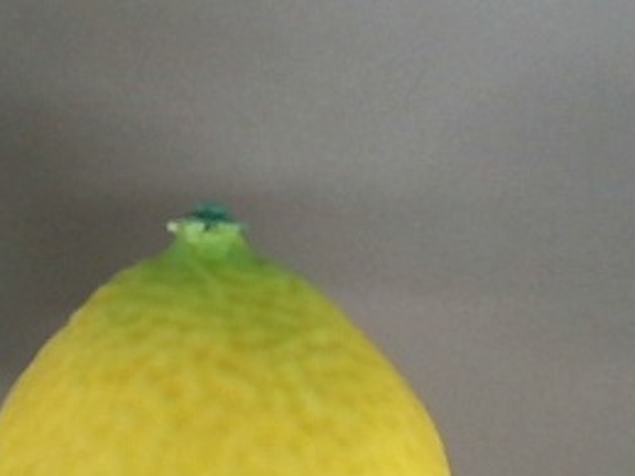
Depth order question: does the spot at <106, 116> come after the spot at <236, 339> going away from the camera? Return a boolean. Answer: True
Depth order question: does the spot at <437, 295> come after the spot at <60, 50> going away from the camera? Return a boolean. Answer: True
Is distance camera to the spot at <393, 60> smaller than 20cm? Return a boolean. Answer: False
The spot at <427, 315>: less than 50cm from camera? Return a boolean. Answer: True
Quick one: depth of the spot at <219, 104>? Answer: 24.6cm.
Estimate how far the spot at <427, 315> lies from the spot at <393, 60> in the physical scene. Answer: 7.8cm.
